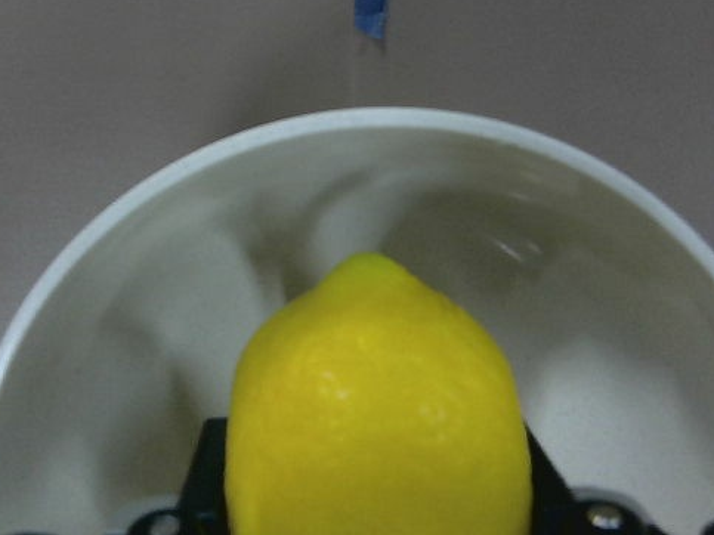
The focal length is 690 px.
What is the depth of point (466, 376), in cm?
12.6
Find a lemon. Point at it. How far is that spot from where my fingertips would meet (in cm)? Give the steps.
Where the fingertips would meet: pixel (361, 453), depth ≈ 16.0 cm
Lemon: pixel (377, 441), depth ≈ 11.8 cm
Forward = object depth − fingertip depth = 11.8 − 16.0 = -4.2 cm
Right of the fingertips ≈ 0.0 cm
Down from the fingertips ≈ -1.7 cm
Distance = √(forward² + right² + down²) = √((-4.2)² + 0.0² + (-1.7)²) = 4.5 cm
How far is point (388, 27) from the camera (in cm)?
18.1
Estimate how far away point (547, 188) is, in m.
0.19
